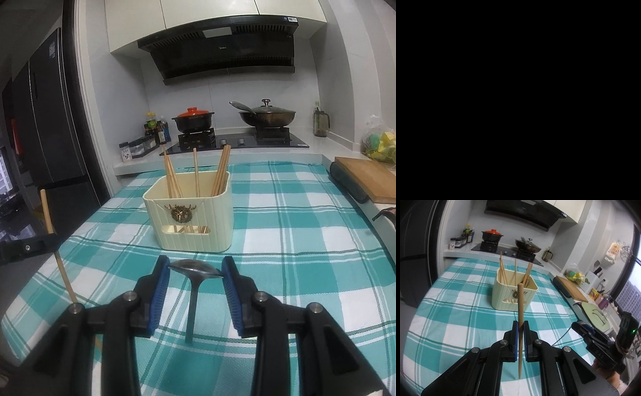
What distance separates the checked bench at (449, 308) from point (474, 312), in meters? Tell me briefly.
Estimated: 0.104 m.

How far does the camera sit from point (511, 317), in meters? Tell me briefly.
Depth: 0.366 m.

Compare the depth of the checked bench at (449, 308) and point (469, 261). Which is farther? Tell me briefly.
Point (469, 261), it's more distant.

Point (568, 309) is how far from the camera, in meters? Tell me briefly.
That's 0.563 m.

If I'm looking through this camera, how far away is point (558, 303), in meters? Tell me briefly.
Estimated at 0.564 m.

Find the real distance, not the image one, between point (580, 310) and point (511, 317). Use meters. Tell me briefly.
About 0.437 m, straight-line.

Compute the depth of point (474, 312) in camera coordinates. Use meters. Tell me briefly.
About 0.315 m.

